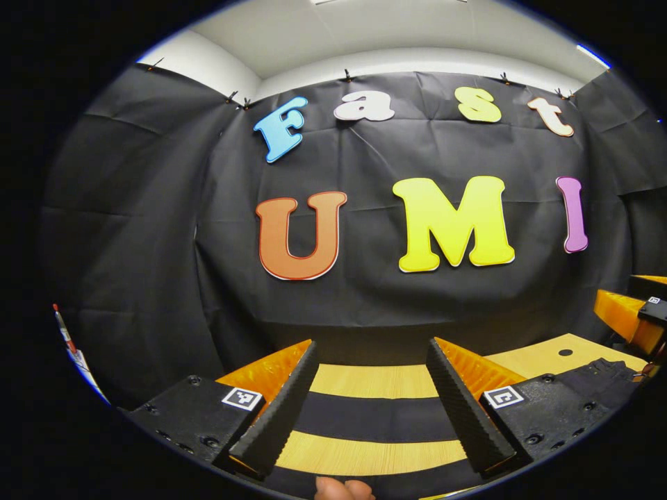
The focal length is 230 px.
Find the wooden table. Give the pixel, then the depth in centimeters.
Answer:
(371, 380), 49.2 centimeters

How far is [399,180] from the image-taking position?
0.59 meters

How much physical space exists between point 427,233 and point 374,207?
172 mm

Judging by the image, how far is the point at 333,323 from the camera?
594mm

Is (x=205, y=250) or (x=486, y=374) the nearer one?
(x=486, y=374)

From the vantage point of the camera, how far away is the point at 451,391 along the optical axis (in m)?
0.08

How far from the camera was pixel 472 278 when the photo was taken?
0.51m

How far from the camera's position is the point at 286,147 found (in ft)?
2.41

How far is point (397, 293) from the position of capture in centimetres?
55.9

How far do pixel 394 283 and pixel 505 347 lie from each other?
44.7 cm

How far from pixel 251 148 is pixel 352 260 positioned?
67.4cm

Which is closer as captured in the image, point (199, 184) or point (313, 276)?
point (313, 276)

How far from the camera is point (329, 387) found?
0.48m

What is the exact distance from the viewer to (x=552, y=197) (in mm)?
435

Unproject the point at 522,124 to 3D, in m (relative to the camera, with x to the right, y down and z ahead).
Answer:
(0.654, -0.549, 0.462)

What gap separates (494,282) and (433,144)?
515 mm

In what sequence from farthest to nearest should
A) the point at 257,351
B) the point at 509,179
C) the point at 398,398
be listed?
the point at 257,351 > the point at 509,179 > the point at 398,398

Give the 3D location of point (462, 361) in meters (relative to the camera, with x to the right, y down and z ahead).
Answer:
(0.071, 0.074, 0.097)
